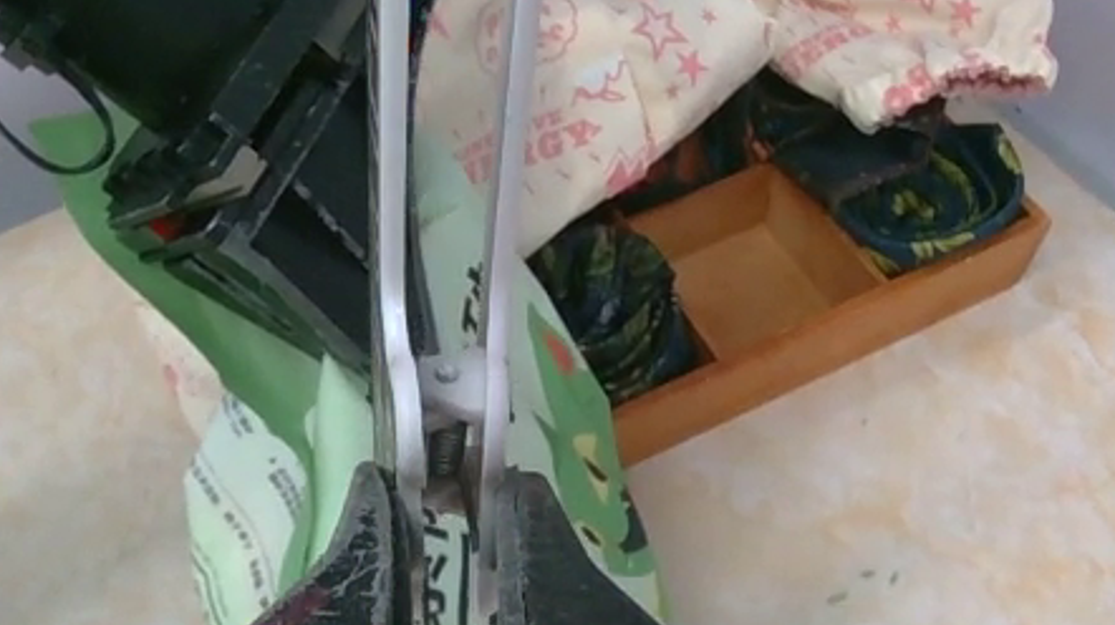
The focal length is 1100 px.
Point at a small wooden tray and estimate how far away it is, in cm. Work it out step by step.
Location: (755, 298)
Edge pixels: (754, 166), (847, 362)
Span in the image = √((847 − 754)² + (362 − 166)²) = 217 px
Actual span ≈ 10.3 cm
Depth = focal length × actual span ÷ span in the image = 1100 × 10.3 ÷ 217 = 52.2 cm
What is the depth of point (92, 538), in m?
0.480
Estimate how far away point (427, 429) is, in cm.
13.6
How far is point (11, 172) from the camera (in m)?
0.623
